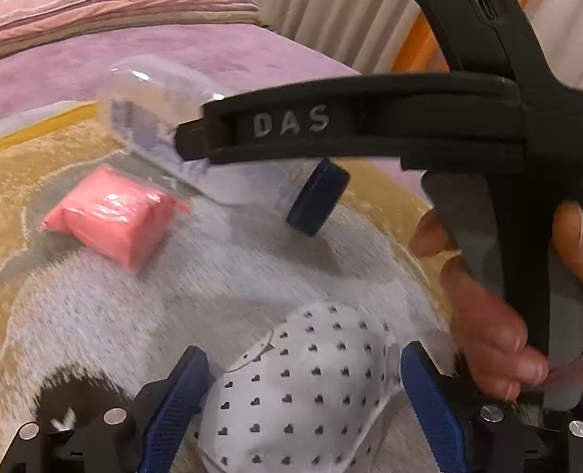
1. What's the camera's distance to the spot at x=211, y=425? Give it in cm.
9.1 centimetres
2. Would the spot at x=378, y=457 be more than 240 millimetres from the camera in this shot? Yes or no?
no
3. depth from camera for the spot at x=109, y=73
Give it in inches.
6.0 inches
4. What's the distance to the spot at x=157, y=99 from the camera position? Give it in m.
0.152 metres
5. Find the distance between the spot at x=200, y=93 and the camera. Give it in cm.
16.1 centimetres
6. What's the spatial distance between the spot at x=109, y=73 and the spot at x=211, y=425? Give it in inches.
7.4 inches
